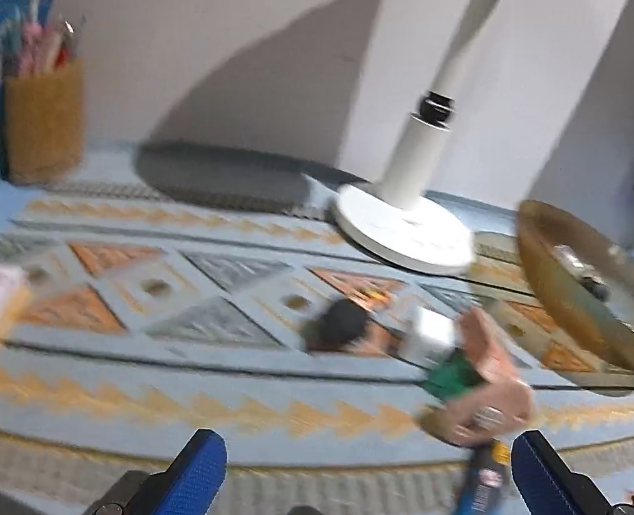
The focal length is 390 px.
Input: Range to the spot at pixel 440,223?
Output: About 0.405 metres.
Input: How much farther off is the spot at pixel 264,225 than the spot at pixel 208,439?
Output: About 0.247 metres.
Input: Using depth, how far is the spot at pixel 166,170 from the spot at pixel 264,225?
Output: About 0.144 metres.
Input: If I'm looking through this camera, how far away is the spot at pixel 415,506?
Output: About 0.158 metres.
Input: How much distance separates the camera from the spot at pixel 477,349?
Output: About 0.214 metres.
